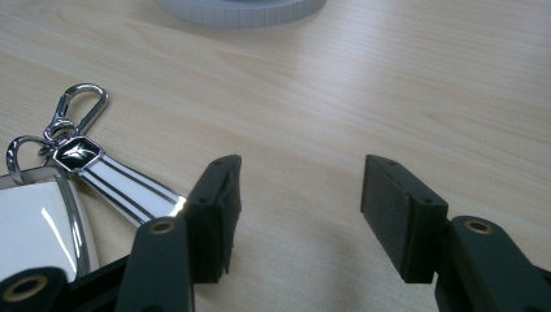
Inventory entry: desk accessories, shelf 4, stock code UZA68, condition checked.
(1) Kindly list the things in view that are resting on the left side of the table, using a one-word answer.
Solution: Keychain
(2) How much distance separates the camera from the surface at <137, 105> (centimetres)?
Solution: 16.9 centimeters
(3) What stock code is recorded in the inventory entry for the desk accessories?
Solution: The recorded stock code is UZA68.
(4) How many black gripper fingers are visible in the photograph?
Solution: Two black gripper fingers are visible.
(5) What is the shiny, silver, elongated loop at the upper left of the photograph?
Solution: A metal clip
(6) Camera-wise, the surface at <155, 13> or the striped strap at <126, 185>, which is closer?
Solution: the striped strap at <126, 185>
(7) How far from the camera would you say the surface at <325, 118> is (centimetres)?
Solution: 16.7 centimeters
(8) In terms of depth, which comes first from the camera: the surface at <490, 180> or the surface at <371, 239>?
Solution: the surface at <371, 239>
